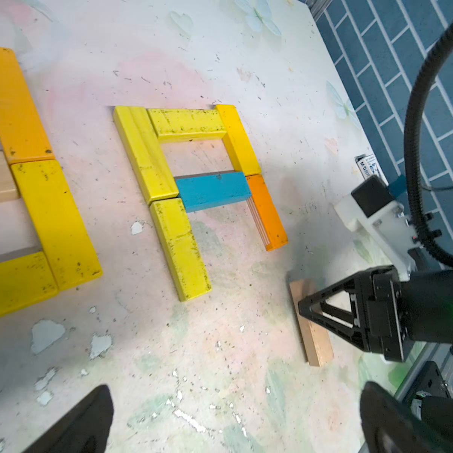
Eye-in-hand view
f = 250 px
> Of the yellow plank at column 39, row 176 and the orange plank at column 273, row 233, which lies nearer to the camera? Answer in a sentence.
Of the yellow plank at column 39, row 176 and the orange plank at column 273, row 233, the shallower in depth is the yellow plank.
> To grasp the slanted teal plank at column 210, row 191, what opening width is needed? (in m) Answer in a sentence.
The true width of the slanted teal plank at column 210, row 191 is 0.033 meters.
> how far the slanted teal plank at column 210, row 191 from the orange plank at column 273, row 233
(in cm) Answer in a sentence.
Taking depth into account, the slanted teal plank at column 210, row 191 and the orange plank at column 273, row 233 are 8.8 centimeters apart.
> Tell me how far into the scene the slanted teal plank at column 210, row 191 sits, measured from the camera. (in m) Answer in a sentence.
The slanted teal plank at column 210, row 191 sits 0.267 meters from the camera.
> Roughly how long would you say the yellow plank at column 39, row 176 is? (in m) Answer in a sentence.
The true length of the yellow plank at column 39, row 176, not its pixel size, is 0.091 meters.
